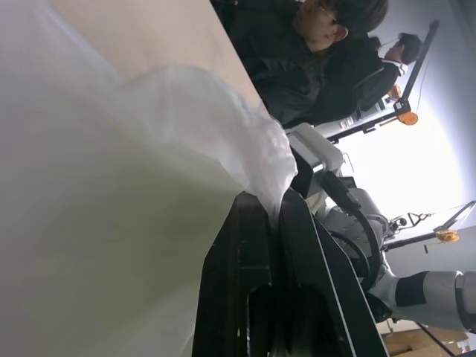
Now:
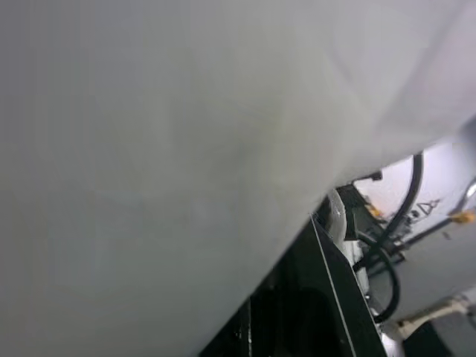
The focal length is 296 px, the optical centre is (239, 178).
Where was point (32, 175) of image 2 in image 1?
out of view
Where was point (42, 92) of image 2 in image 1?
out of view
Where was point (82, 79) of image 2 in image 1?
out of view
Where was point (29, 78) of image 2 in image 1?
out of view
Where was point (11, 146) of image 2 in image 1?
out of view
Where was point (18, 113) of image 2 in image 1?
out of view
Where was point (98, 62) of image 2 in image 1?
out of view
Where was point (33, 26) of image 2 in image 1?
out of view
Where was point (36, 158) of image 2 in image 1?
out of view
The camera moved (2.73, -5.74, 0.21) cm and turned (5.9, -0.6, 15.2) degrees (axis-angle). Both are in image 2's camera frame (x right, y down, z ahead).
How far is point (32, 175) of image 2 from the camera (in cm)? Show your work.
In image 1: out of view, so can't triangulate
Estimated depth ≈ 9.1 cm
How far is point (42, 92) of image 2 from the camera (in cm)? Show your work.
In image 1: out of view, so can't triangulate
Estimated depth ≈ 9.1 cm
